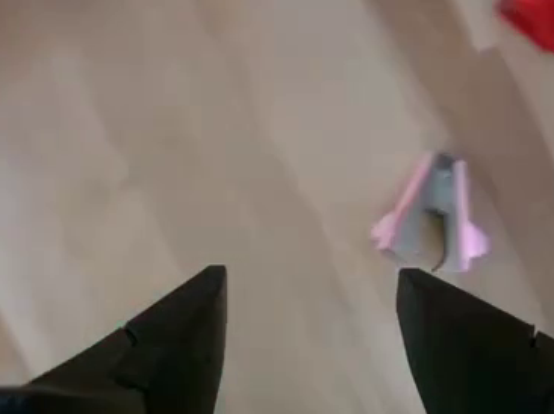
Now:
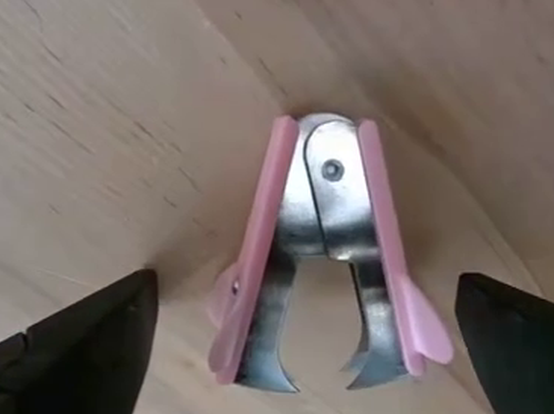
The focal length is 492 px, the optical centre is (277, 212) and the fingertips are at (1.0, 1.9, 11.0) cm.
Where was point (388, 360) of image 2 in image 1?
[454, 260]
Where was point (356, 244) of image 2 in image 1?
[448, 208]
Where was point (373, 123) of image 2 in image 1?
[463, 161]
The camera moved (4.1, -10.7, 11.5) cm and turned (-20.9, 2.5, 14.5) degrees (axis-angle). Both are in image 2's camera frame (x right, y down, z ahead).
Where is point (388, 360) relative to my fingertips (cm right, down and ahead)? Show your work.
Match in image 1: (454, 260)
Lens distortion: small
Corrected for the turn = (454, 260) rotated by (20.9, -2.5, -14.5) degrees = (421, 34)
Shift in y = 34 − 360 = -326 px
Pixels from centre = 34 − 212 = -178 px
Depth = (focal length × move down − pixels from centre × move ahead) ÷ shift = (492 × (-10.7) − (-178) × 11.5) ÷ (-326) = (-5264.4 − (-2047)) ÷ (-326) = -3217.4 ÷ (-326) = 9.9 cm
Right of the camera = (x − centre x) × depth ÷ focal length = (388 − 277) × 9.9 ÷ 492 = 2.2 cm
Down from the camera = (y − centre y) × depth ÷ focal length = (360 − 212) × 9.9 ÷ 492 = 3.0 cm
From the fingertips = (right, down, depth) − fingertips = (2.2, 3.0, 9.9) − (1.0, 1.9, 11.0) = (1.2, 1.1, -1.1) cm
Between the fingers? yes
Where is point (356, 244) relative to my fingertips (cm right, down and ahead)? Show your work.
Match in image 1: (448, 208)
Lens distortion: small
Corrected for the turn = (448, 208) rotated by (20.9, -2.5, -14.5) degrees = (408, -22)
Shift in y = -22 − 244 = -266 px
Pixels from centre = -22 − 212 = -234 px
Depth = (focal length × move down − pixels from centre × move ahead) ÷ shift = (492 × (-10.7) − (-234) × 11.5) ÷ (-266) = (-5264.4 − (-2691)) ÷ (-266) = -2573.4 ÷ (-266) = 9.7 cm
Right of the camera = (x − centre x) × depth ÷ focal length = (356 − 277) × 9.7 ÷ 492 = 1.6 cm
Down from the camera = (y − centre y) × depth ÷ focal length = (244 − 212) × 9.7 ÷ 492 = 0.6 cm
From the fingertips = (right, down, depth) − fingertips = (1.6, 0.6, 9.7) − (1.0, 1.9, 11.0) = (0.6, -1.3, -1.3) cm
Between the fingers? maybe
